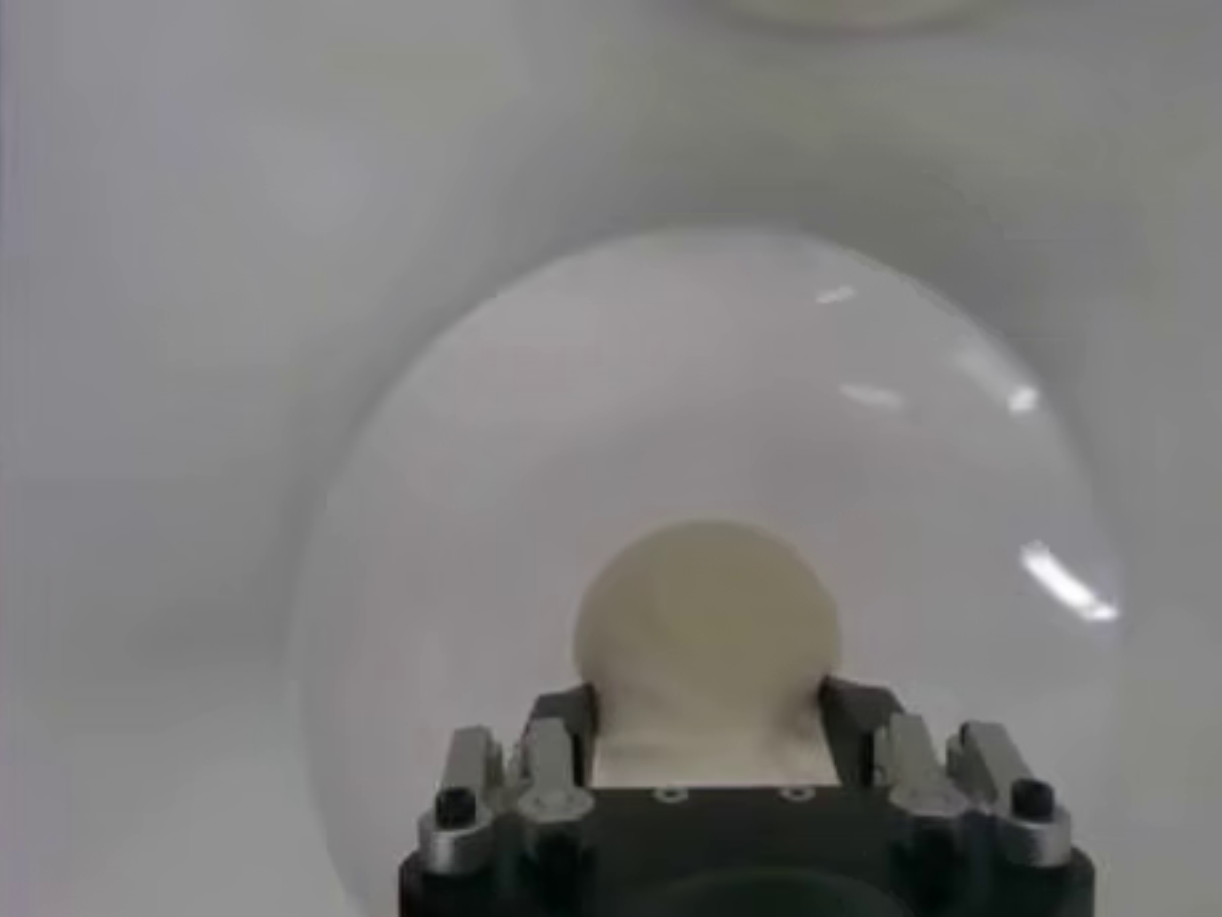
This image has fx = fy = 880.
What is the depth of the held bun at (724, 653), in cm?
23.1
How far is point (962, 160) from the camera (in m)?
0.364
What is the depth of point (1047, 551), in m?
0.355
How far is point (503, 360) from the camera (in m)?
0.304
